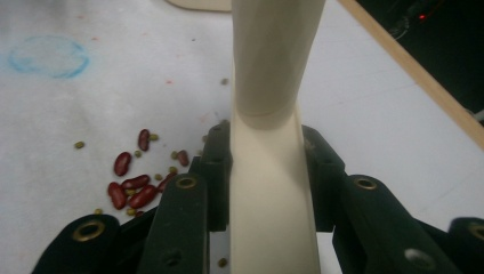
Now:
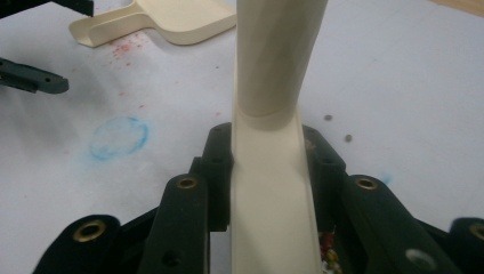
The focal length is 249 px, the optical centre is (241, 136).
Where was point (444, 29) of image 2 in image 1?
[410, 105]
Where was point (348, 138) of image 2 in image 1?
hidden
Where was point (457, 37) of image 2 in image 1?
[416, 116]
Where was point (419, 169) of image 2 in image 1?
hidden
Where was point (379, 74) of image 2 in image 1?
[338, 117]
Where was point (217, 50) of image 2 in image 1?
[202, 25]
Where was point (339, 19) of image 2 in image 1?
[329, 54]
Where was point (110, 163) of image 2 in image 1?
[25, 78]
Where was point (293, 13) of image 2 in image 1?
moved
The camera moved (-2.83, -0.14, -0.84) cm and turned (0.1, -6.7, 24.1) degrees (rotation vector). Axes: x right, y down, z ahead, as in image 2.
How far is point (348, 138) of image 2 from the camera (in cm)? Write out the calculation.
In image 1: hidden, so can't triangulate
Depth by eye ≈ 19.6 cm
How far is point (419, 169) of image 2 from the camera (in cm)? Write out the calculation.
In image 1: hidden, so can't triangulate
Depth by eye ≈ 17.8 cm
